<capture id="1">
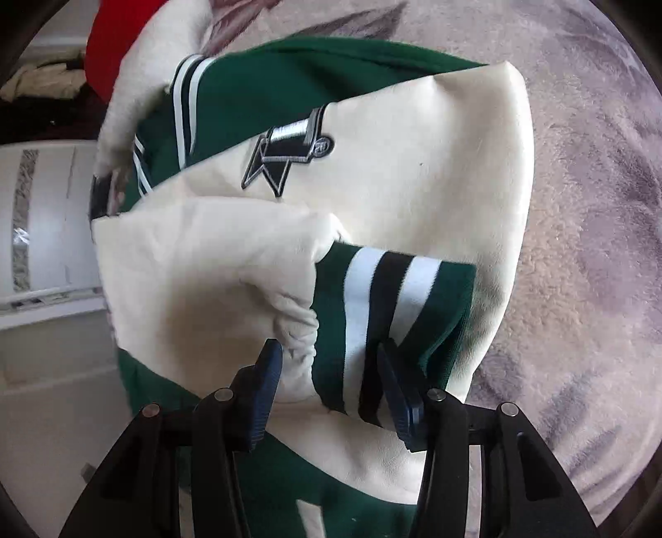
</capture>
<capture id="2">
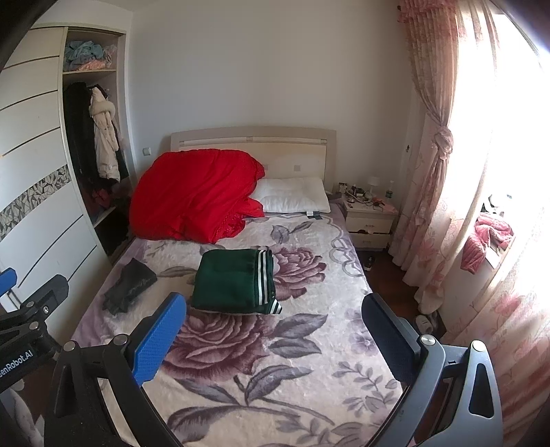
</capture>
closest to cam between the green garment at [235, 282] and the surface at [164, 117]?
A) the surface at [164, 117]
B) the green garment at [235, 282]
B
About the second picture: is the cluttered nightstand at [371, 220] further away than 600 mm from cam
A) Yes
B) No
A
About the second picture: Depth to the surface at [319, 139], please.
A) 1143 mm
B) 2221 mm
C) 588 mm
A
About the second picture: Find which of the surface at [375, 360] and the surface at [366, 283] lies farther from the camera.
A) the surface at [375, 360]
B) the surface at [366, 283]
B
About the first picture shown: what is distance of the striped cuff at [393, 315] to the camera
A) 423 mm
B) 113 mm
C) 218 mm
B
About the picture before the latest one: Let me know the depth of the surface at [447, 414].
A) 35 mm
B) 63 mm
B
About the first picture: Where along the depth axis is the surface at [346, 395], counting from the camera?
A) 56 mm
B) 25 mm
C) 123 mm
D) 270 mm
C
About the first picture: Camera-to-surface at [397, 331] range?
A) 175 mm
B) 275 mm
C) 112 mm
C
